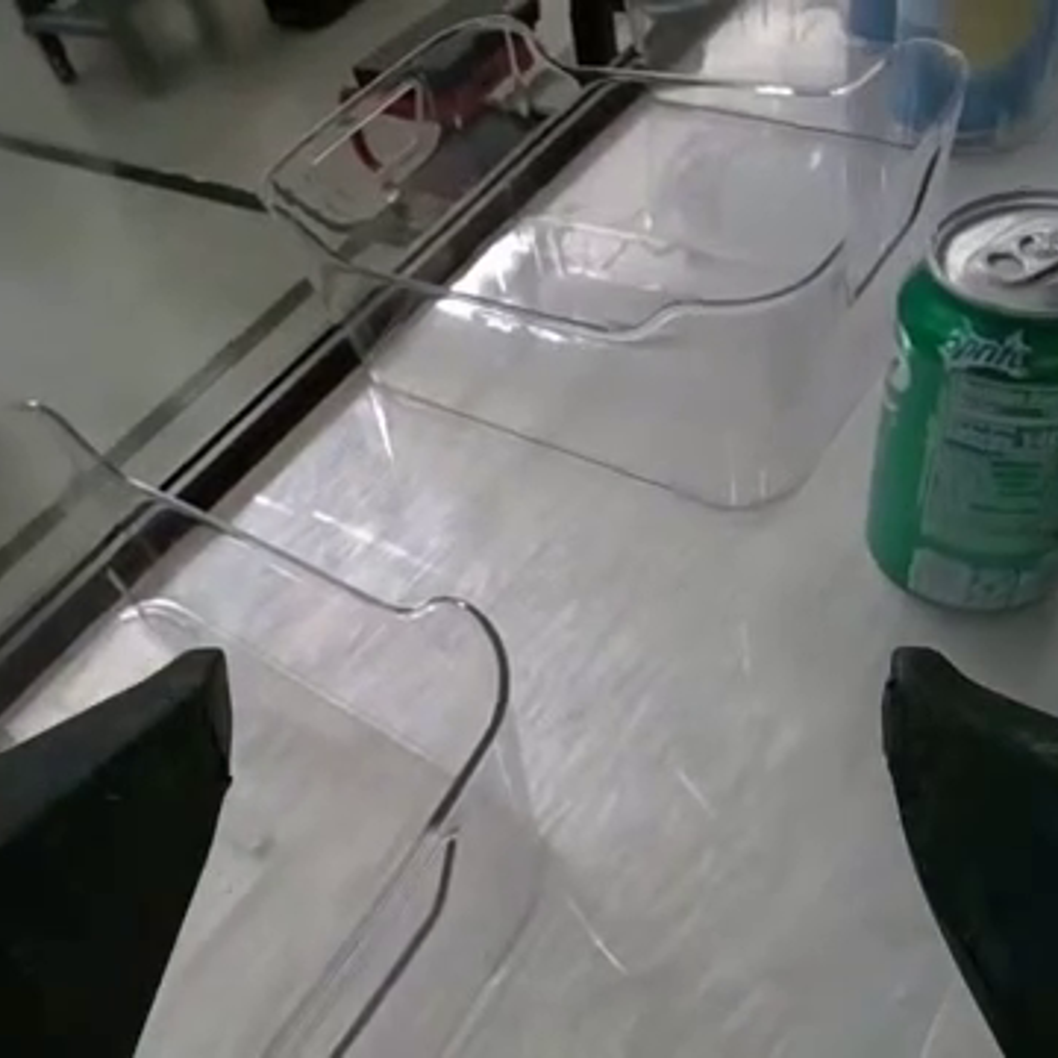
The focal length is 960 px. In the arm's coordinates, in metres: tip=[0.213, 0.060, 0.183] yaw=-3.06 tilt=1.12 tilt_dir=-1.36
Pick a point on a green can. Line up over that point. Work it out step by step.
Green can: pixel (1012, 398)
Where the gripper would land: below the picture
Offset right in the picture ≈ 0.107 m
Offset up in the picture ≈ 0.129 m
Picture right, in the arm's axes = (cos(yaw), sin(yaw)) = (cos(-3.06), sin(-3.06)) = (-0.997, -0.082)
Picture up, in the arm's axes = (-sin(yaw), cos(yaw)) = (0.082, -0.997)
Move = offset right * picture right + offset up * picture up = 0.107 * (-0.997, -0.082) + 0.129 * (0.082, -0.997) = (-0.096, -0.137) m
New position = tip + move = (0.213, 0.060) + (-0.096, -0.137) = (0.117, -0.077) m
Distance to move = sqrt((-0.096)^2 + (-0.137)^2) = 0.167 m
Lined up before moving (within 0.02 m)? 0.167 >= 0.02, so no
